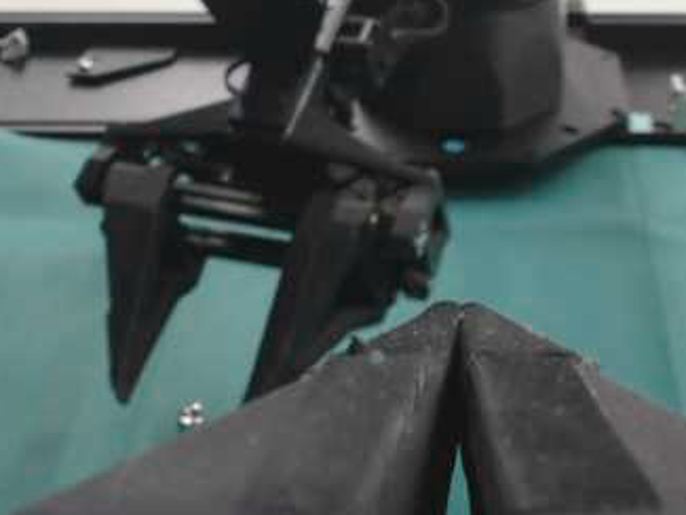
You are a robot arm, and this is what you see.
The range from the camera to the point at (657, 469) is 68 mm.
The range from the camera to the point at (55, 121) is 716 mm.
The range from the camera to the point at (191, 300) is 579 mm.
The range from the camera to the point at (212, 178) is 446 mm.
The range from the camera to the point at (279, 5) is 431 mm.
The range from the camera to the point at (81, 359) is 553 mm.
